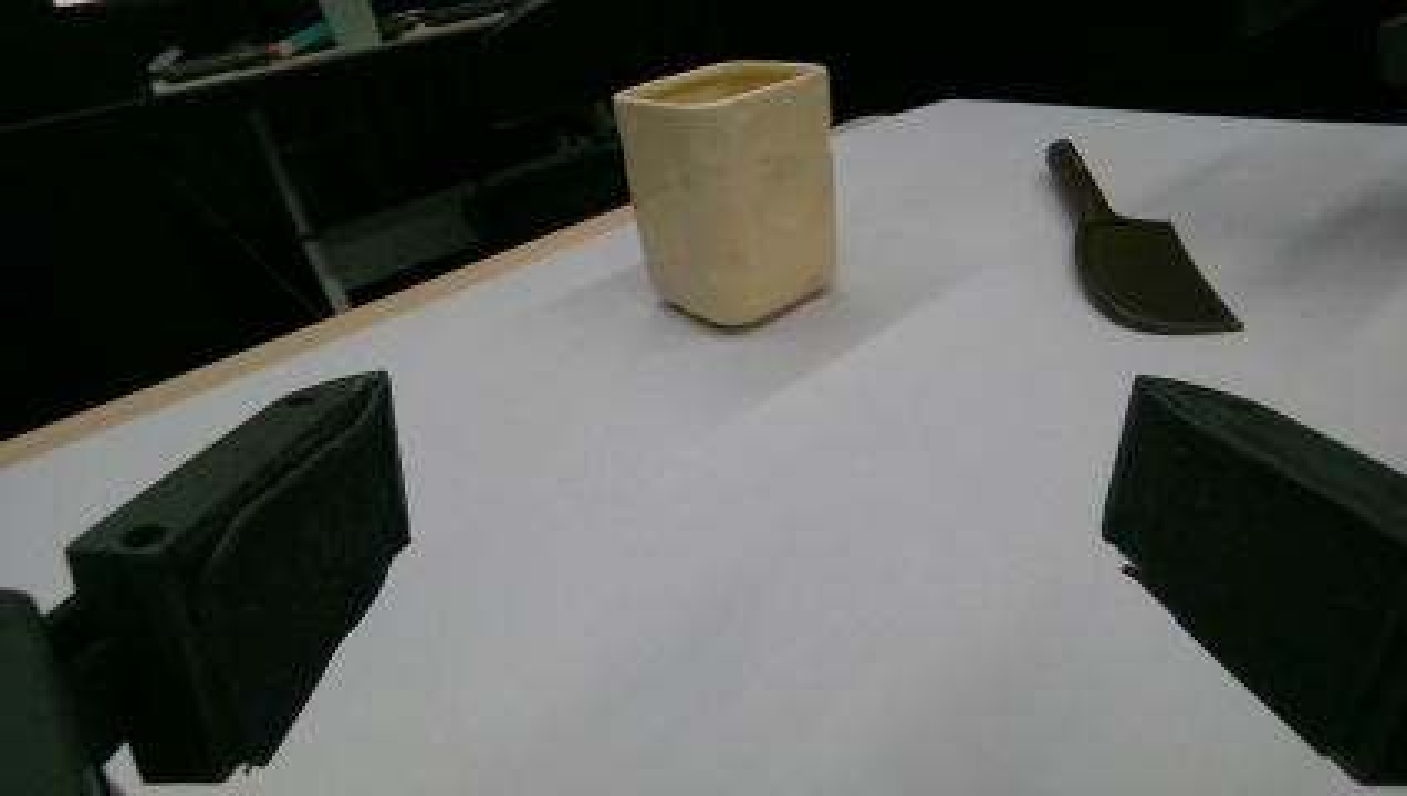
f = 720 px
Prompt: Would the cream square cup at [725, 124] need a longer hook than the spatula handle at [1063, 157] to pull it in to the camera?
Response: No

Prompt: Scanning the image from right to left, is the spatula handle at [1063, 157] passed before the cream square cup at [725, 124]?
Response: Yes

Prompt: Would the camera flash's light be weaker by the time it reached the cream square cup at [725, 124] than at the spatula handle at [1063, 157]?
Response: No

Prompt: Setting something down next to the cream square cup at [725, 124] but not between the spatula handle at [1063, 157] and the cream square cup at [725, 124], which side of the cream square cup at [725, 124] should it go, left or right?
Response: Left

